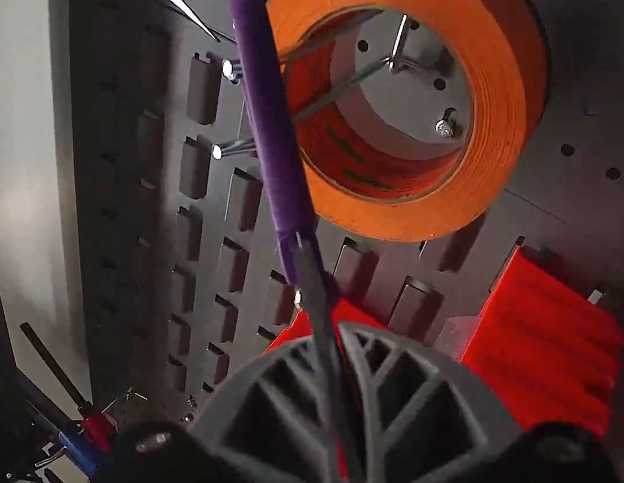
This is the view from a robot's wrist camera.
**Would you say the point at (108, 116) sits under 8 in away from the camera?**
No

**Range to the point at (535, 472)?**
2.8 in

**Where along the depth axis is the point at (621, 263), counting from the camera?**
11.5 in

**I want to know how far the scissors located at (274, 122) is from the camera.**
5.5 in

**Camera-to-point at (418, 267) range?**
14.7 in

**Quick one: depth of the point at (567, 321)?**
11.3 in

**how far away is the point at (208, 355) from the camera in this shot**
22.9 in

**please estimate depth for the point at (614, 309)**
12.1 in

